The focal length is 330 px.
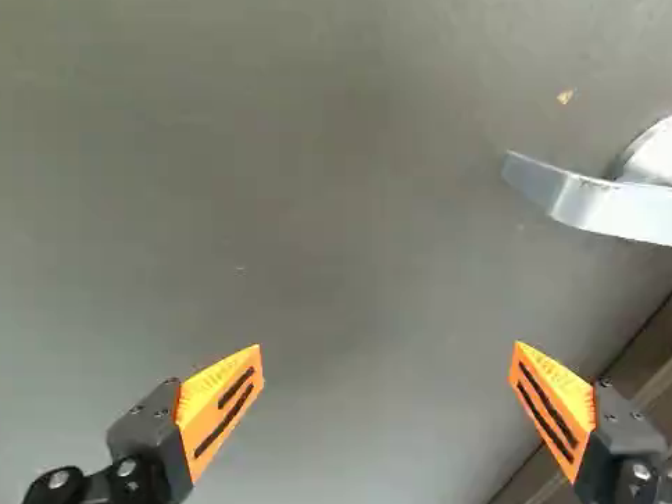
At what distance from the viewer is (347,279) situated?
0.254m

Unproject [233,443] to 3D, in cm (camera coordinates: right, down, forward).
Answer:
(-11.8, 22.3, 38.4)

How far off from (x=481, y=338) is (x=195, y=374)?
0.883 ft

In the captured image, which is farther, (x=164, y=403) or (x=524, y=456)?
(x=524, y=456)

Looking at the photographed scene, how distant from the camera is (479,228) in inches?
8.67

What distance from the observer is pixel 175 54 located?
195 mm

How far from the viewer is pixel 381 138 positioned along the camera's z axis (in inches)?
7.90

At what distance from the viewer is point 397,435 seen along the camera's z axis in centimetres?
35.3

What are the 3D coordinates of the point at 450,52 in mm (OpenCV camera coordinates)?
(61, -105, 175)

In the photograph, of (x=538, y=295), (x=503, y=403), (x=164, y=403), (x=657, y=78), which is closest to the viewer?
(x=164, y=403)

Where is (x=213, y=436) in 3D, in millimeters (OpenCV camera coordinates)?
(-52, 78, 141)

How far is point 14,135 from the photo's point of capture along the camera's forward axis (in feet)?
0.753

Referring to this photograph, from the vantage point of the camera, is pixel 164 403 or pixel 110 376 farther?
pixel 110 376

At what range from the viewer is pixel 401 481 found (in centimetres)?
41.0

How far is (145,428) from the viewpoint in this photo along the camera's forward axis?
115 millimetres

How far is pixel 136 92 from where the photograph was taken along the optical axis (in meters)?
0.207

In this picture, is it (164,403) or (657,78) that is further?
(657,78)

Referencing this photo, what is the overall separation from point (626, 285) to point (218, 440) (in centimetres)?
29.6

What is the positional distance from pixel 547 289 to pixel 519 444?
0.231 meters

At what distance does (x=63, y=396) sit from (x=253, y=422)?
196 millimetres

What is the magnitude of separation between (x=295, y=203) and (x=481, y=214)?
0.411 feet

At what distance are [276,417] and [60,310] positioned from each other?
21.4 cm

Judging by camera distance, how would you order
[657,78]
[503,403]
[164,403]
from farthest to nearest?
[503,403]
[657,78]
[164,403]
